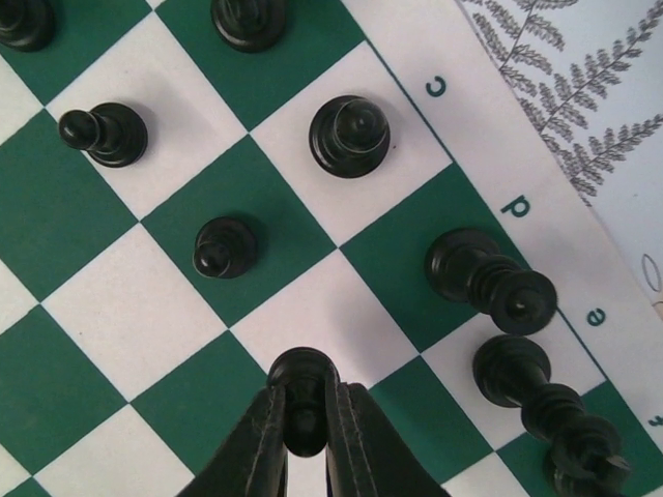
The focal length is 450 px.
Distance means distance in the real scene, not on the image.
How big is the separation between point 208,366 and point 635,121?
12.8cm

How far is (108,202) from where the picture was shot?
0.370ft

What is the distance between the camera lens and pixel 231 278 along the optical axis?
0.385ft

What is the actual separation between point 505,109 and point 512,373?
0.065 meters

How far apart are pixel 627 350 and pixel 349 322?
2.99 inches

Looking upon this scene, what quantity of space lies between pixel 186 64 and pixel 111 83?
2.0cm

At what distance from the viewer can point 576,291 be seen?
4.77 inches

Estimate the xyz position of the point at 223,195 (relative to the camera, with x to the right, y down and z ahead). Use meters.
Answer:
(-0.028, -0.014, 0.114)

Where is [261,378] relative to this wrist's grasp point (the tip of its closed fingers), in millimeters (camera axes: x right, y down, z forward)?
(-16, 1, 27)

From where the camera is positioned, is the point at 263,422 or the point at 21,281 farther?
the point at 21,281

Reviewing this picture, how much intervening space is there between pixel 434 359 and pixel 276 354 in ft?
0.142

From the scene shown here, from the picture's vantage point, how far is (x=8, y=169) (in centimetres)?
11.0

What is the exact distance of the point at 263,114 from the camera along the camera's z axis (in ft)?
0.363

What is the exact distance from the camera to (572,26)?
0.365 feet

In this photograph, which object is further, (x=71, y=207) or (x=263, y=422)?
(x=71, y=207)

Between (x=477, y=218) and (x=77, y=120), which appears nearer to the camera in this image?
(x=77, y=120)

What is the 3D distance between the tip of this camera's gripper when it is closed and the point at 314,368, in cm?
0.9

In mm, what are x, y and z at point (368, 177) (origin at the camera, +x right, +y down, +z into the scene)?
(9, -18, 114)

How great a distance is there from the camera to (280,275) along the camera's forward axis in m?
0.118

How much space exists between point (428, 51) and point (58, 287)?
11.4 centimetres

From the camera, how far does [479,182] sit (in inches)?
4.55

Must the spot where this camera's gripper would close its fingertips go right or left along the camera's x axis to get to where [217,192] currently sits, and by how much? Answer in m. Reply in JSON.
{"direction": "left", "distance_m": 0.026}

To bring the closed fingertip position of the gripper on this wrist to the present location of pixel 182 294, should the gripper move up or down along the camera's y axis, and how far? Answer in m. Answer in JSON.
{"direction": "up", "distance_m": 0.022}

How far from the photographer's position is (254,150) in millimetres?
112

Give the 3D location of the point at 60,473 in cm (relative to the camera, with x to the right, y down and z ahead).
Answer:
(-8.0, 6.6, 12.5)
